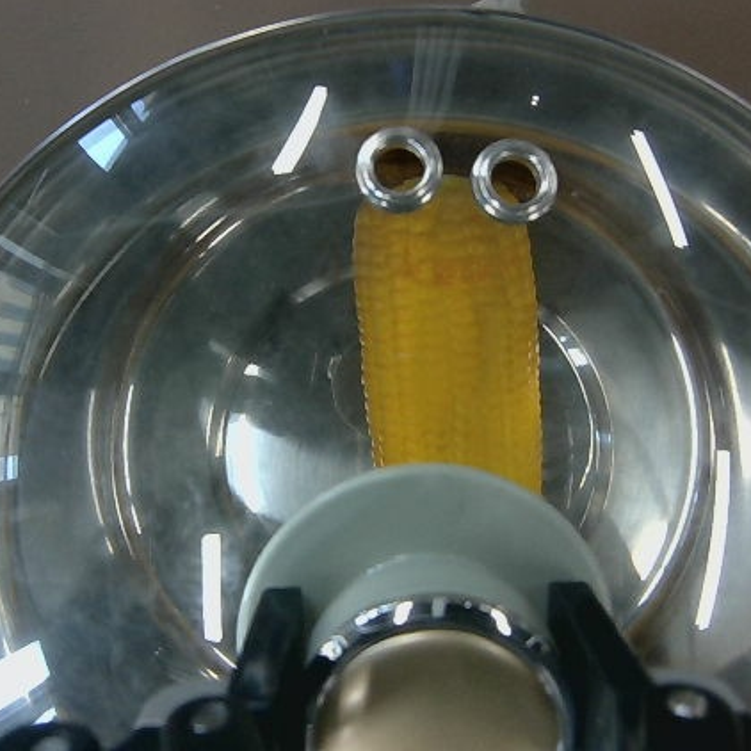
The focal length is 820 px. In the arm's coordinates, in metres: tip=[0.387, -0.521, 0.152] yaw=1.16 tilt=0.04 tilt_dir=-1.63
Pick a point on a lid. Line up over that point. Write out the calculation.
Lid: at (121, 390)
Going straight down, the gripper lands at: (424, 627)
Gap right in the image ≈ -0.083 m
Gap up in the image ≈ 0.033 m
Image right, in the arm's axes = (cos(yaw), sin(yaw)) = (cos(1.16), sin(1.16)) = (0.399, 0.917)
Image up, in the arm's axes = (-sin(yaw), cos(yaw)) = (-0.917, 0.399)
Move = gap right * image right + gap up * image up = -0.083 * (0.399, 0.917) + 0.033 * (-0.917, 0.399) = (-0.063, -0.063) m
Goal = tip + move = (0.387, -0.521) + (-0.063, -0.063) = (0.324, -0.584) m
Distance to move = sqrt((-0.063)^2 + (-0.063)^2) = 0.089 m
Lined up before moving (within 0.02 m)? 0.089 >= 0.02, so no
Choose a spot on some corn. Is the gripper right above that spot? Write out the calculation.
Corn: at (442, 274)
Going straight down, the gripper lands at: (424, 627)
Gap right in the image ≈ 0.007 m
Gap up in the image ≈ 0.065 m
Image right, in the arm's axes = (cos(yaw), sin(yaw)) = (cos(1.16), sin(1.16)) = (0.399, 0.917)
Image up, in the arm's axes = (-sin(yaw), cos(yaw)) = (-0.917, 0.399)
Move = gap right * image right + gap up * image up = 0.007 * (0.399, 0.917) + 0.065 * (-0.917, 0.399) = (-0.057, 0.032) m
Goal = tip + move = (0.387, -0.521) + (-0.057, 0.032) = (0.330, -0.489) m
Distance to move = sqrt((-0.057)^2 + 0.032^2) = 0.065 m
Lined up (within 0.02 m)? 0.065 >= 0.02, so no
